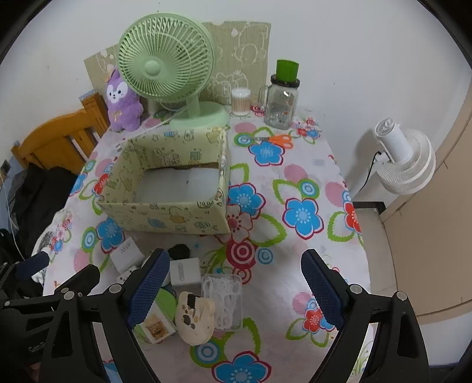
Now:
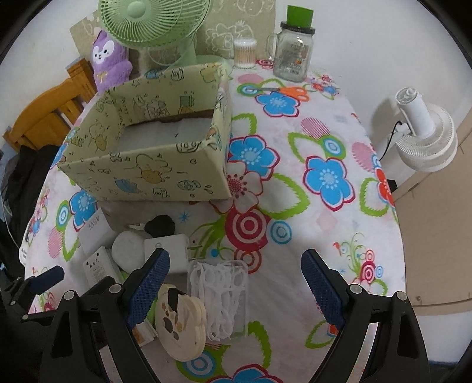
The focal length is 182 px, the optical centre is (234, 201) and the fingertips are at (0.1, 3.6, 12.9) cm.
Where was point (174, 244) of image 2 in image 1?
[191, 264]
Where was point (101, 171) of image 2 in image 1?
[139, 213]
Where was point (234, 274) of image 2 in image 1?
[233, 284]
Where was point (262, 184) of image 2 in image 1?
[252, 222]
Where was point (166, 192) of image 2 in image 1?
[185, 228]
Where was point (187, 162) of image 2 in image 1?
[203, 212]
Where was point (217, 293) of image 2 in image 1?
[221, 296]
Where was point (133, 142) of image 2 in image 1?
[152, 184]
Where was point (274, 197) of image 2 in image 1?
[260, 231]
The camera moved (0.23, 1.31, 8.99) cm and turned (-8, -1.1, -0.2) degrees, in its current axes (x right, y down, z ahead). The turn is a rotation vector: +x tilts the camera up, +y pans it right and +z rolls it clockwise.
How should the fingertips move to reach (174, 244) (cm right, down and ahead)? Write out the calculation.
Match in image 1: (191, 264)
Lens distortion: small
With the camera's turn undone = (191, 264) rotated by (8, 1.1, 0.2) degrees = (196, 236)
Shift in x = 196 − 174 = 22 px
Pixels from centre = 196 − 234 = -38 px
Depth = (focal length × move right − pixels from centre × move ahead) / shift = (182 × 0.23 − (-38) × 8.99) / 22 = (41.86 − (-341.62)) / 22 = 383.48 / 22 = 17.4 cm
Right of the camera ≈ -6.1 cm
Down from the camera ≈ 4.3 cm
Offset = (right, down, depth) − fingertips = (-6.1, 4.3, 17.4) − (0.1, 3.6, 12.9) = (-6.2, 0.7, 4.5) cm
Would closing now pinch that exact spot? no
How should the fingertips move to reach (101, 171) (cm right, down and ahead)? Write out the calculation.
Match in image 1: (139, 213)
Lens distortion: too large to triangulate
Depth by eye ≈ 14.2 cm
Right of the camera ≈ -13.1 cm
Down from the camera ≈ -2.9 cm
Offset = (right, down, depth) − fingertips = (-13.1, -2.9, 14.2) − (0.1, 3.6, 12.9) = (-13.2, -6.5, 1.3) cm
Would closing now pinch that exact spot? no
